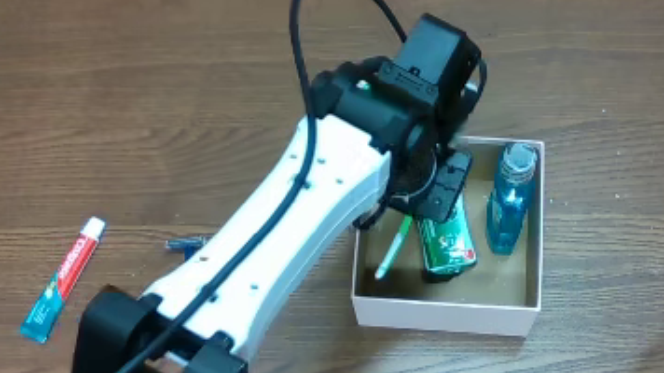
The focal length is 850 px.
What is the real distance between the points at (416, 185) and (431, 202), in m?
0.045
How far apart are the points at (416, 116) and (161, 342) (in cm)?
21.8
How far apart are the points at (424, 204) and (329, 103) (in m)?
0.201
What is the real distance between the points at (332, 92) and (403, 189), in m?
0.147
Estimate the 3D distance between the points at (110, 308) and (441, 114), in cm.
31.2
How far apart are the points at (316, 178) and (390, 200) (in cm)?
22.5
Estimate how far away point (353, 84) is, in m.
0.567
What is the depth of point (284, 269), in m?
0.491
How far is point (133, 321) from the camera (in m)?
0.448
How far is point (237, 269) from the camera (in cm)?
47.8
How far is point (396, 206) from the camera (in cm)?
74.0
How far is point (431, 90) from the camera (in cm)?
62.2
